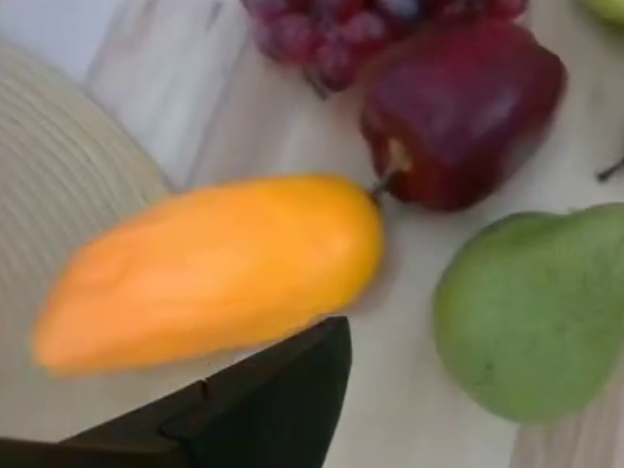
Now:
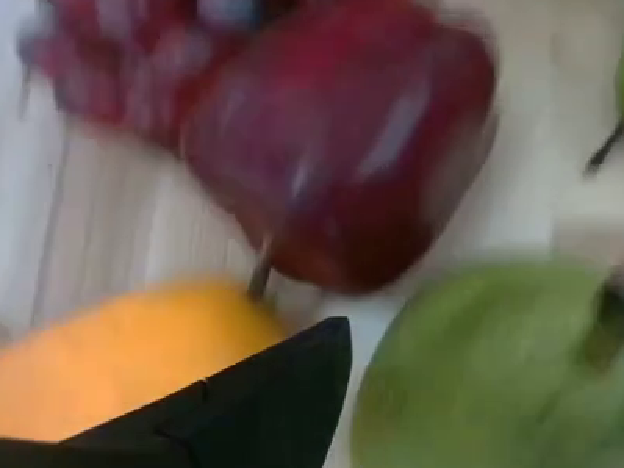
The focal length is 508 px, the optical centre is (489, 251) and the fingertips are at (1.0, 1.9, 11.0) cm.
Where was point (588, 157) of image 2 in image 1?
[598, 172]
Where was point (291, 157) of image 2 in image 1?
[435, 110]
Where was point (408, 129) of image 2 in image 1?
[507, 112]
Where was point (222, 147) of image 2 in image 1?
[392, 94]
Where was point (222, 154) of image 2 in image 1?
[392, 98]
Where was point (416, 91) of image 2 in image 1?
[521, 94]
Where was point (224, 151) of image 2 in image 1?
[393, 96]
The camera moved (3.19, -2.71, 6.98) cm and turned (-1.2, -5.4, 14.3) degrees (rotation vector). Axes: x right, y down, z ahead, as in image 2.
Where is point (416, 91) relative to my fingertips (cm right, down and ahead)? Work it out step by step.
Match in image 1: (521, 94)
Lens distortion: small
Without the rotation = (521, 94) rotated by (1.2, 5.4, -14.3) degrees = (528, 72)
Disparity in x = 528 - 416 = 112 px
Pixels from centre = 528 - 489 = 39 px
Depth = (focal length × move right - pixels from centre × move ahead) / disparity = (508 × 3.19 - 39 × 6.98) / 112 = (1620.52 - 272.22) / 112 = 1348.3 / 112 = 12.0 cm
Right of the camera = (x - centre x) × depth / focal length = (416 - 489) × 12.0 / 508 = -1.7 cm
Down from the camera = (y - centre y) × depth / focal length = (91 - 251) × 12.0 / 508 = -3.8 cm
From the fingertips = (right, down, depth) - fingertips = (-1.7, -3.8, 12.0) - (1.0, 1.9, 11.0) = (-2.7, -5.7, 1.0) cm
Would the fingertips close on that exact spot? no
